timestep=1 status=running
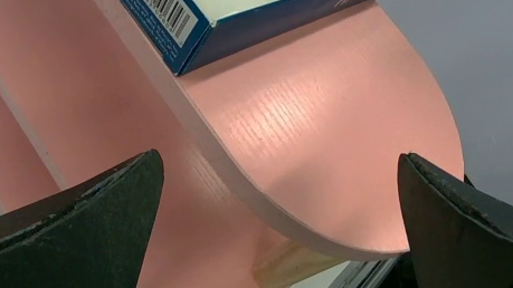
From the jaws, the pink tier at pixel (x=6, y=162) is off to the left as seen in the photo.
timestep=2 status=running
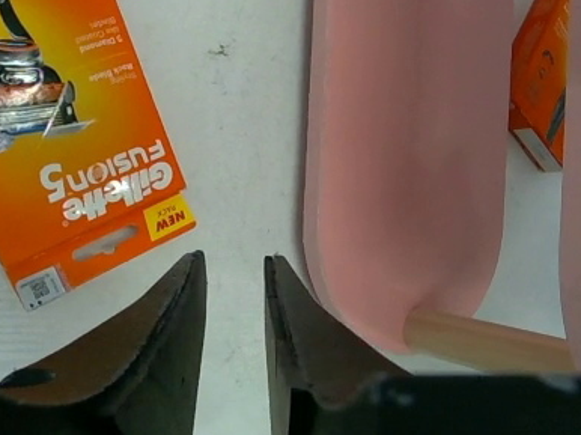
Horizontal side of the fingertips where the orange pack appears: right
